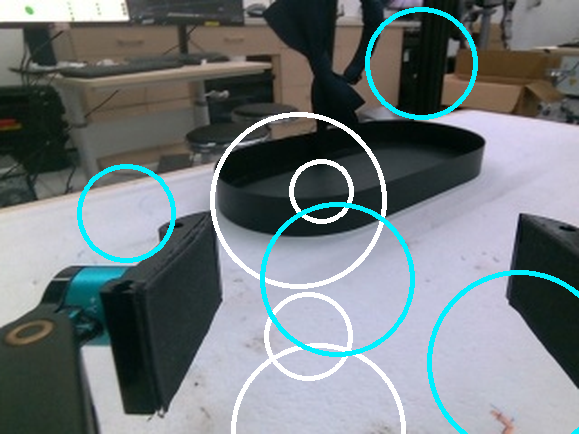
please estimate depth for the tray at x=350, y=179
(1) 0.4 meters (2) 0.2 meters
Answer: 1
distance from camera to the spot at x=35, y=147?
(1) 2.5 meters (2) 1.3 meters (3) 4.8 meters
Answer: 1
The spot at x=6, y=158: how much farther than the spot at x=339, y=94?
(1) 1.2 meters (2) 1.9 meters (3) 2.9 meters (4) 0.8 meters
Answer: 1
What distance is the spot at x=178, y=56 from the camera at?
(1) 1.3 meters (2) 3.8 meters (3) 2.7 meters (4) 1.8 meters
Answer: 4
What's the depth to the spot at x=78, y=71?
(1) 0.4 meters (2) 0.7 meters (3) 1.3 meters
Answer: 3
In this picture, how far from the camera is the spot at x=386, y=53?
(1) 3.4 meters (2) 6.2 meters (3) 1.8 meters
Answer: 1
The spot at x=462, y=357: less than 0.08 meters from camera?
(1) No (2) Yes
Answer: 1
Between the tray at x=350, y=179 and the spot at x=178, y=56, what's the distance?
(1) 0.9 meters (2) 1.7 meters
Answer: 2
